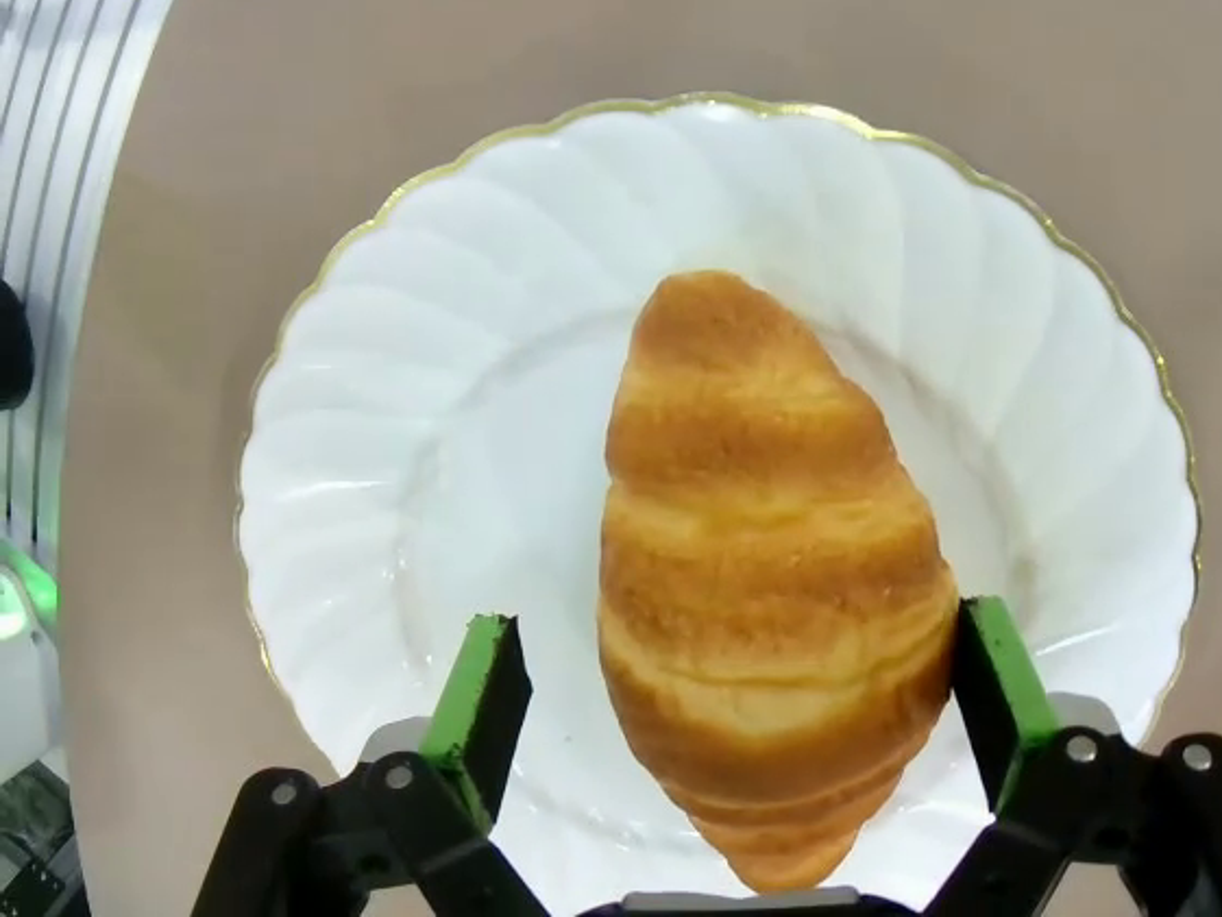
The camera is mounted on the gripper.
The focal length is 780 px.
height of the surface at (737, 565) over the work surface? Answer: It's 4.5 centimeters up.
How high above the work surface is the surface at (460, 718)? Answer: It's 7.0 centimeters up.
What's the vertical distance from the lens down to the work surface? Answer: It's 15.6 centimeters up.
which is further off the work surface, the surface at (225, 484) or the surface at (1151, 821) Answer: The surface at (1151, 821) is higher.
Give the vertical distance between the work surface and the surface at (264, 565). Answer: Its height is 1.6 centimeters.
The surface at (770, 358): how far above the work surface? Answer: It's 3.2 centimeters up.
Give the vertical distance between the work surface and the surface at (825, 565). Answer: It's 4.3 centimeters up.
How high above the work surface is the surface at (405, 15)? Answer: Its height is 0.0 centimeters.
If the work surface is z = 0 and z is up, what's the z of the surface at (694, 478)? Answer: Its height is 3.9 centimeters.
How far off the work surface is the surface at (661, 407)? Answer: It's 3.5 centimeters up.
